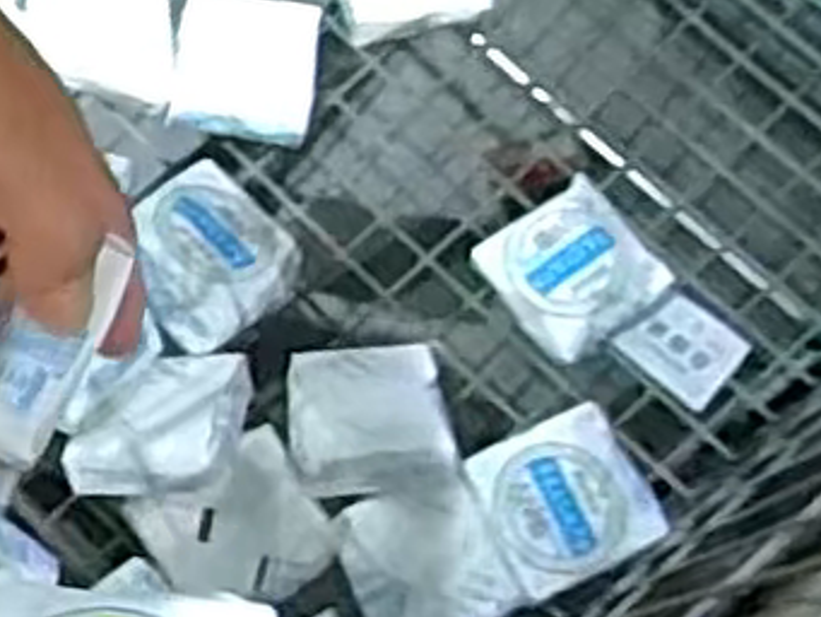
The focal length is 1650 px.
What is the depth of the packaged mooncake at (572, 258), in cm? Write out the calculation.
Endpoints: (529, 211), (619, 330)
Actual span ~ 6.3 cm
Apparent span = sqrt((619 - 529)**2 + (330 - 211)**2) = 149 px
Depth = focal length * actual span / apparent span = 1650 * 6.3 / 149 = 69.8 cm
